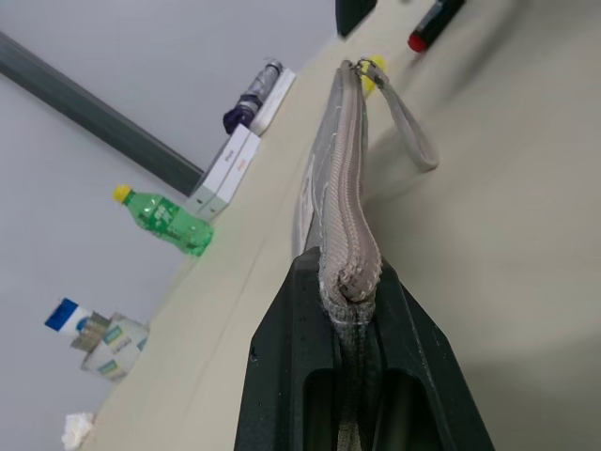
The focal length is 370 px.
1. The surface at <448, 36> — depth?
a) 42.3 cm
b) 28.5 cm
b)
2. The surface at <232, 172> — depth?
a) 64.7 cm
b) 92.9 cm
a)
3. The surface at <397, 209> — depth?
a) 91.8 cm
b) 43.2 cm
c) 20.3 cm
c)
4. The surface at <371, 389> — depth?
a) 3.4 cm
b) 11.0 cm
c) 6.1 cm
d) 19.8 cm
c)
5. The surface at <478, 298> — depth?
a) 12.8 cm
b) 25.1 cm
a)
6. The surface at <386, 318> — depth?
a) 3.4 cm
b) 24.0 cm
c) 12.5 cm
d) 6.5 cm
d)
